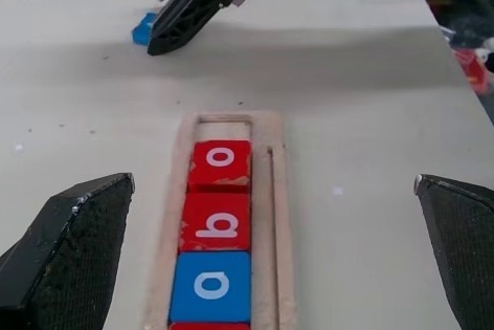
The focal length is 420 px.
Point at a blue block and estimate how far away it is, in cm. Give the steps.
Pixel: (212, 280)
Endpoints: (174, 287), (250, 287)
Size in the image = 250 - 174 = 76 px
Actual size ≈ 3.1 cm
Depth = focal length × actual size / size in the image = 420 × 3.1 / 76 = 17.1 cm
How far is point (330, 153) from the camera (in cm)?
22.7
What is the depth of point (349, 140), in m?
0.23
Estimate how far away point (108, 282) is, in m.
0.08
